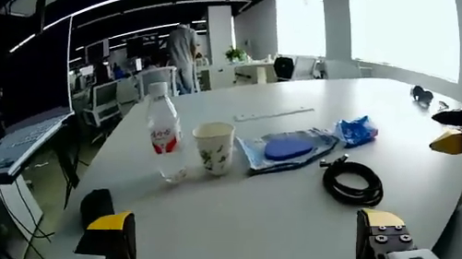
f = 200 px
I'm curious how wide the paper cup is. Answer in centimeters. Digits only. 6.0
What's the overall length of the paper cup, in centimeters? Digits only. 9.7
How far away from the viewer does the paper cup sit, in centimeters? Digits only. 31.1
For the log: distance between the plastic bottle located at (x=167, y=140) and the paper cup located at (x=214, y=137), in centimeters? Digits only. 7.7
